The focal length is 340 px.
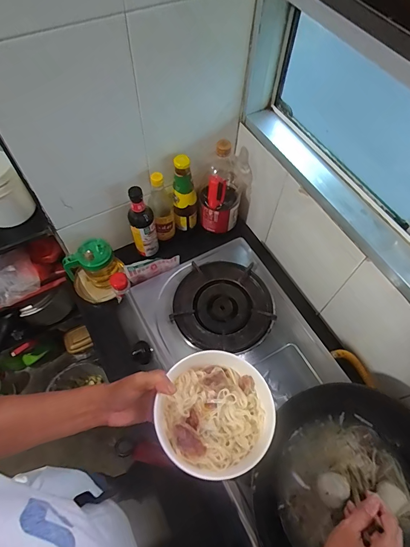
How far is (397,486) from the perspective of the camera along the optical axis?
1.907 feet

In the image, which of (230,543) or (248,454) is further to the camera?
(230,543)

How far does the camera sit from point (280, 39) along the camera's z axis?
686 millimetres

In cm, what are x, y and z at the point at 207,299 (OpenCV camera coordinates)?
(0.7, 6.3, 80.9)

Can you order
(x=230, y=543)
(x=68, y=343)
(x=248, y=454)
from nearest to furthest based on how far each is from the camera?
(x=248, y=454) < (x=230, y=543) < (x=68, y=343)

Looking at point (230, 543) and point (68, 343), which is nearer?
point (230, 543)

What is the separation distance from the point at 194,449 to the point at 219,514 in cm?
95.4

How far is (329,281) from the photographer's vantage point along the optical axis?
2.808ft

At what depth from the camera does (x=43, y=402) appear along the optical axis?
444 millimetres

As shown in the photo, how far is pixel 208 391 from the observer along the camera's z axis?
0.46 metres

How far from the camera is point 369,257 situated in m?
0.65

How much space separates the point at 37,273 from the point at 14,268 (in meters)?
0.07

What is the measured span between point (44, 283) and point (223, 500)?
0.97m

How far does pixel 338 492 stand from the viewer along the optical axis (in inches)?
21.92

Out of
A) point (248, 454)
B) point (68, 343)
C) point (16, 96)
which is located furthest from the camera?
point (68, 343)

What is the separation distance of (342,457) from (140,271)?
0.56m

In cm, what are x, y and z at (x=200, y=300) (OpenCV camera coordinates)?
(-1.0, 6.5, 80.7)

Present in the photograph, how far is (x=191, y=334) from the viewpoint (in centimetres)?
77.9

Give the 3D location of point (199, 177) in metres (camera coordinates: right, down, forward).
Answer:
(-0.015, -0.266, 0.934)

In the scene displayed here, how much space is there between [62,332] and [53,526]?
3.987 feet

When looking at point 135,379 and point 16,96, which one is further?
point 16,96

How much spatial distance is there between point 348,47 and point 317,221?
37.5 cm

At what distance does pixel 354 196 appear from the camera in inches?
26.76
